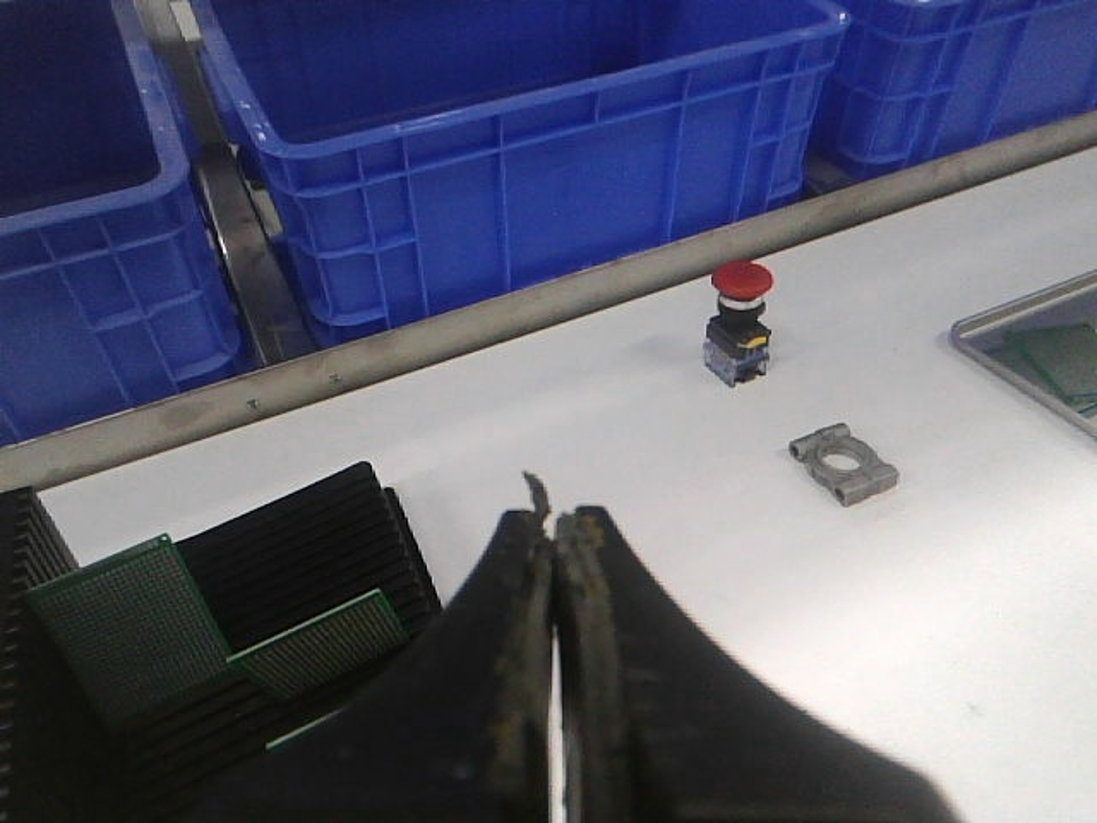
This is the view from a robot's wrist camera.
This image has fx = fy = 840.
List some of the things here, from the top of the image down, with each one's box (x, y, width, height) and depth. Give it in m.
blue plastic crate: [192, 0, 655, 336], 0.521 m
blue plastic crate: [811, 0, 286, 180], 0.685 m
blue plastic crate: [0, 0, 242, 444], 0.495 m
red emergency stop button: [711, 261, 62, 41], 0.540 m
gray metal tray: [951, 271, 146, 166], 0.586 m
gray metal bracket: [788, 424, 110, 82], 0.485 m
black ribbed tray: [178, 463, 263, 189], 0.436 m
black ribbed tray: [0, 489, 113, 334], 0.324 m

